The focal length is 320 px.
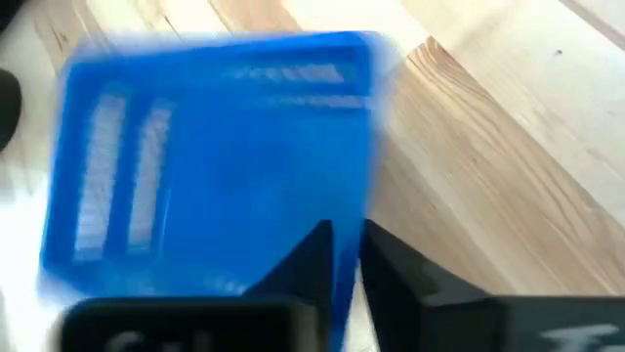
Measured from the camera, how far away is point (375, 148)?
0.157m

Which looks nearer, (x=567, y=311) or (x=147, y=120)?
(x=567, y=311)

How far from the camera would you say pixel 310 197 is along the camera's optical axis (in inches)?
5.84

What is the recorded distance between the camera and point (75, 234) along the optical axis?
6.62 inches

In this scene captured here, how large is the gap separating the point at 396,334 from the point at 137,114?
0.178 m

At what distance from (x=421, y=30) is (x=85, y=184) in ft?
0.651

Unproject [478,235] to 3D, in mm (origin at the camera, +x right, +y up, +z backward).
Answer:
(70, -24, -134)

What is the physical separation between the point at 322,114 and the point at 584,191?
11.0cm

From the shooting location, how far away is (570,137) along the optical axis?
0.126 metres

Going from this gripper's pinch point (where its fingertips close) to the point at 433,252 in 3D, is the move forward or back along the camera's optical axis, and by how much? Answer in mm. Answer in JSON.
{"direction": "forward", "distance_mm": 31}

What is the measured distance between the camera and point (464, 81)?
0.473 ft

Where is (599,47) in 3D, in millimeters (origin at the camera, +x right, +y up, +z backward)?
(114, 53, -126)

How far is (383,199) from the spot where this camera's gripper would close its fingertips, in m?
0.049

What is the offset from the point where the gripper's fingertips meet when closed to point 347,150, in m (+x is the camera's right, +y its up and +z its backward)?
(0.004, 0.032, -0.032)

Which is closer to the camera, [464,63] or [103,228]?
[464,63]

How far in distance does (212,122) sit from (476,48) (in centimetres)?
13.4

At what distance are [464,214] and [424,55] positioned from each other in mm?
78

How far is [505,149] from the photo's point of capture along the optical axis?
0.134 m

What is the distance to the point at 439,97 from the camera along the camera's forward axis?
0.484ft

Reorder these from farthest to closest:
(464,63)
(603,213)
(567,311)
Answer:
(464,63)
(603,213)
(567,311)

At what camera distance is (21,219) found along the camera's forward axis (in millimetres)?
267

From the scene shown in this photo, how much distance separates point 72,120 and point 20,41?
0.233m

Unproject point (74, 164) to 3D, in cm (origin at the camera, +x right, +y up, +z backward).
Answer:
(-13.2, 0.8, -17.1)

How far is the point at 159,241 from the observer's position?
0.565 feet

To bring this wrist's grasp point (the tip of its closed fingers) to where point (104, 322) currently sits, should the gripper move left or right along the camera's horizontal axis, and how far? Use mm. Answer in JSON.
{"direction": "left", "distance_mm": 34}

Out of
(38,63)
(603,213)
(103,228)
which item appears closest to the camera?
(603,213)

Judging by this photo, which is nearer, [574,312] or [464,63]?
[574,312]
